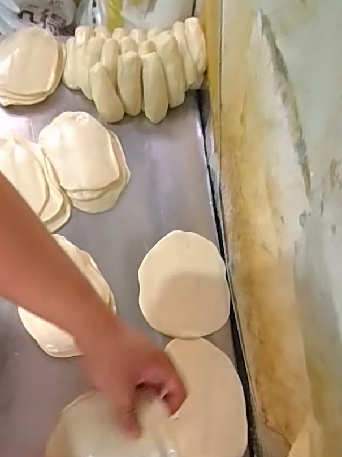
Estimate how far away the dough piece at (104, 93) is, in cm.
77.1
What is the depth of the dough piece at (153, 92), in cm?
76.2
